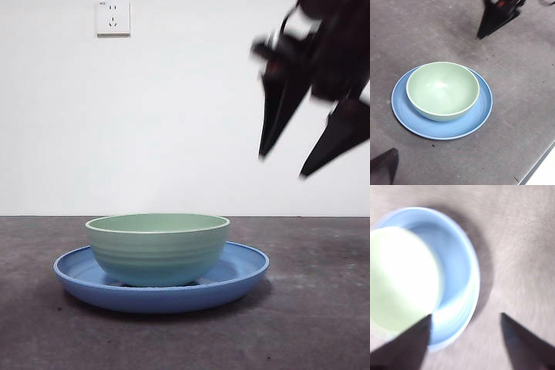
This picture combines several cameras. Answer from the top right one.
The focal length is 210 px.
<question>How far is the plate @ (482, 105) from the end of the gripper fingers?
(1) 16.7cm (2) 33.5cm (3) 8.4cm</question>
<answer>(2) 33.5cm</answer>
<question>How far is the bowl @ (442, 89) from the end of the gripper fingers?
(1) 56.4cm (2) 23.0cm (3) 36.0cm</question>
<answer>(3) 36.0cm</answer>
